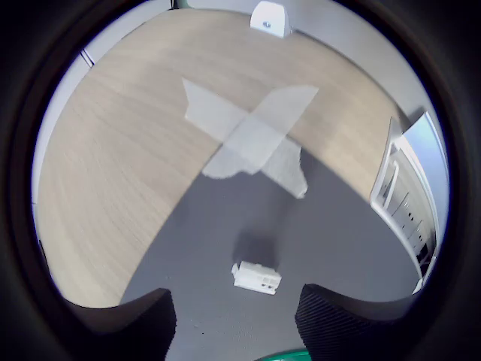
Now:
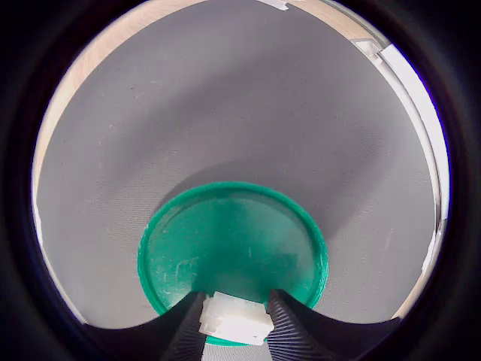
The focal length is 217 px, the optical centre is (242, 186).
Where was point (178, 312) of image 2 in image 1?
on the gripper
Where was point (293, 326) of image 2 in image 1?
on the gripper
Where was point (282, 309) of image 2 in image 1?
on the gripper
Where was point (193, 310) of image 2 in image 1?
on the gripper
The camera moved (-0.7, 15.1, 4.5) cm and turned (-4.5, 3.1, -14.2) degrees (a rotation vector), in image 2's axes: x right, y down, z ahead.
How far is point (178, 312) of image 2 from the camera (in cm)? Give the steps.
In image 1: it moves with the camera, so can't triangulate
Estimated depth ~ 5.3 cm
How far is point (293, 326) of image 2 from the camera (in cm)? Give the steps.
In image 1: it moves with the camera, so can't triangulate
Estimated depth ~ 4.8 cm
